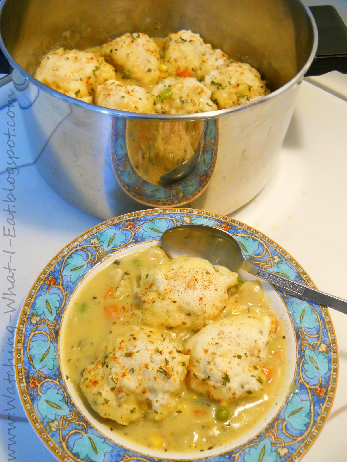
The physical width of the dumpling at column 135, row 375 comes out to seven centimetres.
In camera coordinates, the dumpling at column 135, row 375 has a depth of forty-two centimetres.
